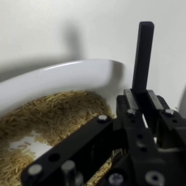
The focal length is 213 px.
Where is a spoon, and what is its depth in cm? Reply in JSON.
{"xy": [143, 54], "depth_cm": 15.6}
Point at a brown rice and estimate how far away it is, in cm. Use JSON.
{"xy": [57, 113], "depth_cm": 18.8}
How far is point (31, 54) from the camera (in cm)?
17.1
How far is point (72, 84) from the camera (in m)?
0.174
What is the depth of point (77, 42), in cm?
19.2
